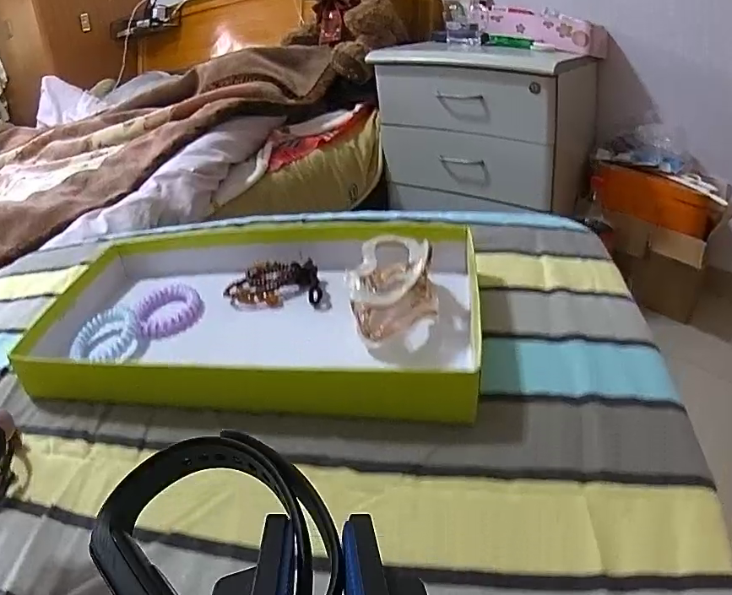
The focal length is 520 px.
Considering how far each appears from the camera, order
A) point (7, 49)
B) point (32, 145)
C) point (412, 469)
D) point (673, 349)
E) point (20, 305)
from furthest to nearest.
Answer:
point (7, 49)
point (32, 145)
point (673, 349)
point (20, 305)
point (412, 469)

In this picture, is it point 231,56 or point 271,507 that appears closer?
point 271,507

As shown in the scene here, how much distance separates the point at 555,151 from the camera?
94.8 centimetres

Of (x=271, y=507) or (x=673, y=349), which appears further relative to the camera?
(x=673, y=349)

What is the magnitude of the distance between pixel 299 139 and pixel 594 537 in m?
1.012

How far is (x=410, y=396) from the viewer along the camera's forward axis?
234 millimetres

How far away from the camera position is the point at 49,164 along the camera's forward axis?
3.943 feet

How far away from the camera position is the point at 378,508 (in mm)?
202

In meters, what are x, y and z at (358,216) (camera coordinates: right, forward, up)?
(-0.006, 0.446, 0.070)

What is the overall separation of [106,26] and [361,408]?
7.732 feet

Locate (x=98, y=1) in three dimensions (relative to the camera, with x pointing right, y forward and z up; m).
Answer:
(-1.095, 1.806, 1.380)

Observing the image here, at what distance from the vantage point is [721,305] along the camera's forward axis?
117.6cm

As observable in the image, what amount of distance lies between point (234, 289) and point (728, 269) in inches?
53.97

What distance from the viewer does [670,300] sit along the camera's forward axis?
110.0cm

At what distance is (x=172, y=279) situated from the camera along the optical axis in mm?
385

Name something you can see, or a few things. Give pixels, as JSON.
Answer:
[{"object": "black band", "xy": [191, 502]}]

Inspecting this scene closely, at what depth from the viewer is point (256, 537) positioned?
193 millimetres

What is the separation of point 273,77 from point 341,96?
16.5 centimetres
